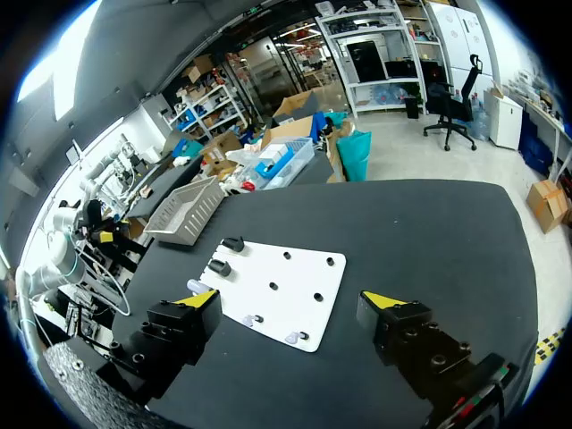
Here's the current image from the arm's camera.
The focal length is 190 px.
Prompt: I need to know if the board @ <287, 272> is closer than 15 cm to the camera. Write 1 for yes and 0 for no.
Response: 0

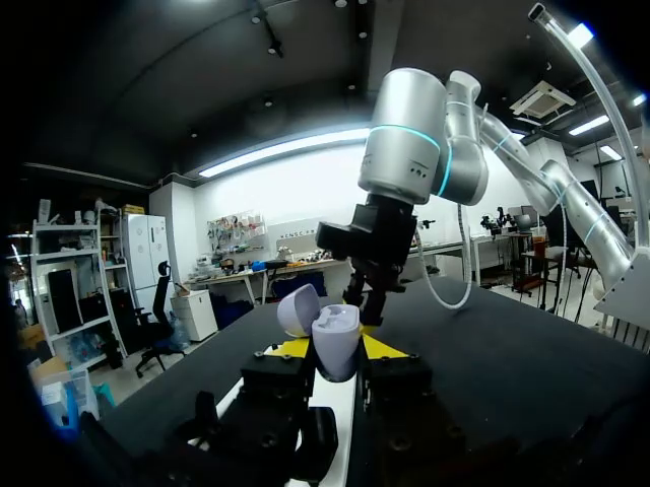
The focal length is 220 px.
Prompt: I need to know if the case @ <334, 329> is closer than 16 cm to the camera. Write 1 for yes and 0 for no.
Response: 1

